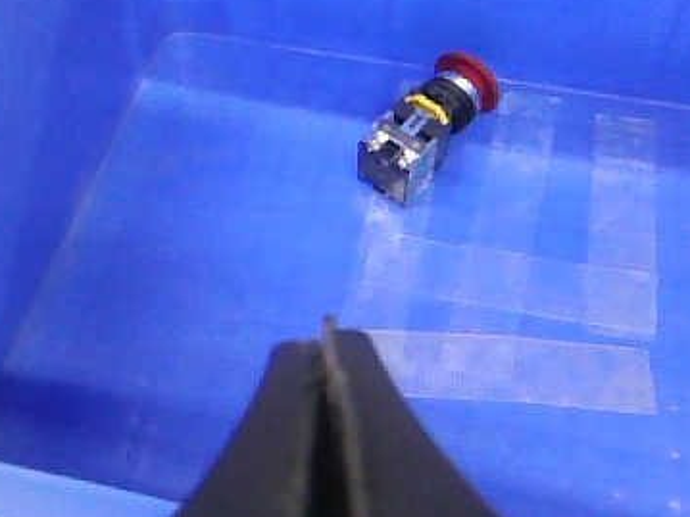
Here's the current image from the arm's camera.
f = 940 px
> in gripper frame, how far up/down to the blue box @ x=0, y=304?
13.2 cm down
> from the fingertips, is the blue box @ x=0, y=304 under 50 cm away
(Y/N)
Y
